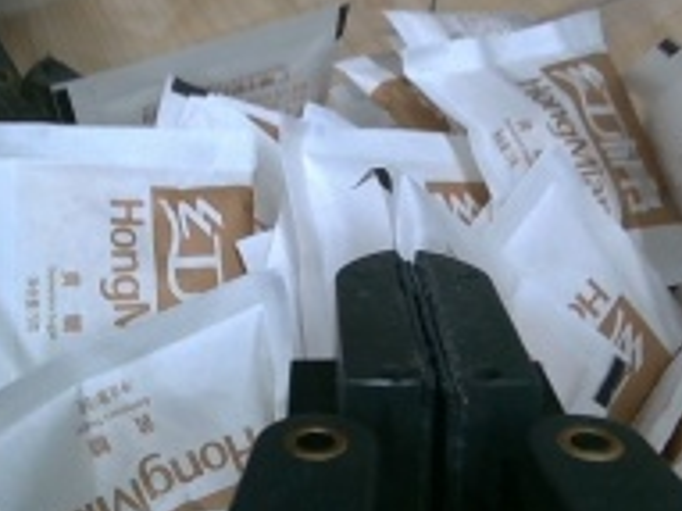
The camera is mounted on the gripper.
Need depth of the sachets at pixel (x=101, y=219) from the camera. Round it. Around 14 centimeters.
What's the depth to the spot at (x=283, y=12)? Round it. Around 26 centimeters.
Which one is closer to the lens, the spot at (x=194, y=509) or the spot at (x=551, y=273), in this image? The spot at (x=194, y=509).
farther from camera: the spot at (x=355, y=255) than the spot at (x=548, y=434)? Yes.
